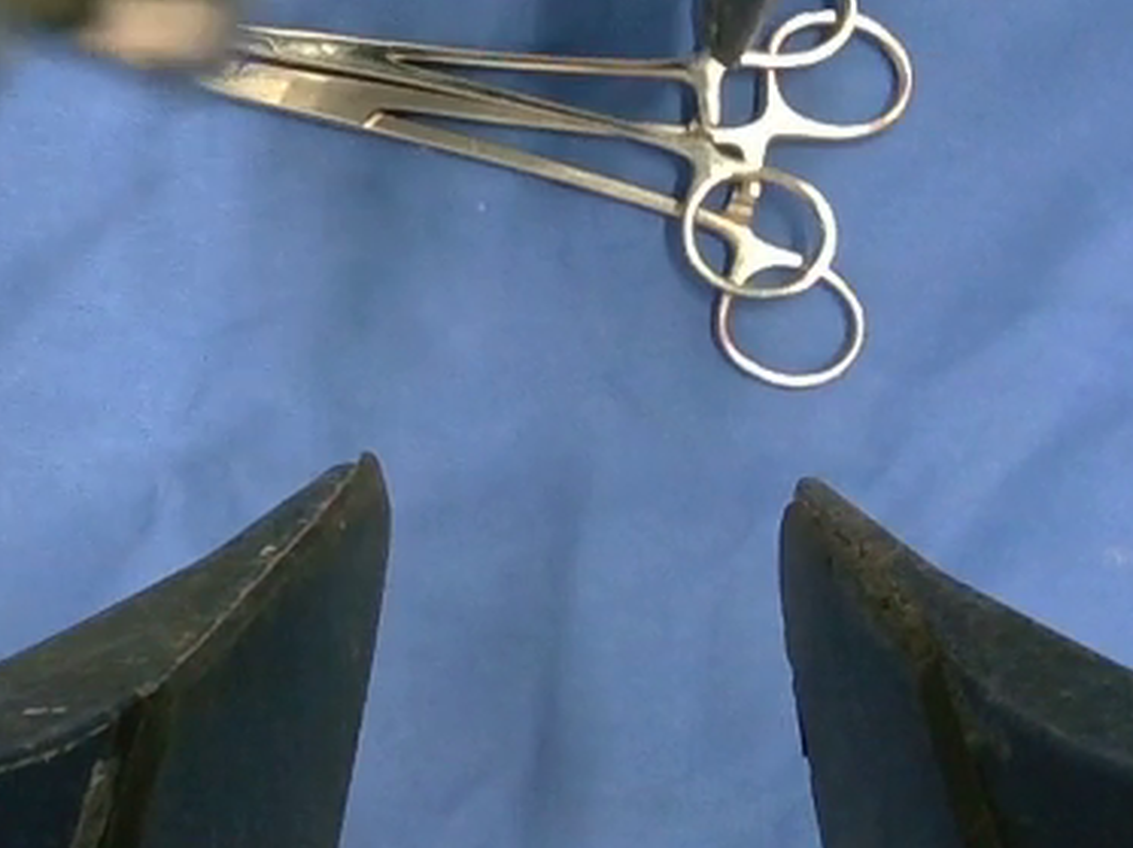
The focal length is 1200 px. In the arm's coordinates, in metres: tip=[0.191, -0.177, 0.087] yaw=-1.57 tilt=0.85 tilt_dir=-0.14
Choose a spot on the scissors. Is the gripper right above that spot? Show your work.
Scissors: pixel (414, 113)
Spot straight below the gripper: (522, 450)
Gap right in the image ≈ -0.020 m
Gap up in the image ≈ 0.060 m
Image right, in the arm's axes = (cos(yaw), sin(yaw)) = (cos(-1.57), sin(-1.57)) = (0.001, -1.000)
Image up, in the arm's axes = (-sin(yaw), cos(yaw)) = (1.000, 0.001)
Move = gap right × image right + gap up × image up = -0.020 × (0.001, -1.000) + 0.060 × (1.000, 0.001) = (0.060, 0.020) m
Target = tip + move = (0.191, -0.177) + (0.060, 0.020) = (0.251, -0.157) m
Distance to move = √(0.060² + 0.020²) = 0.063 m
Lined up (within 0.02 m)? 0.063 ≥ 0.02, so no
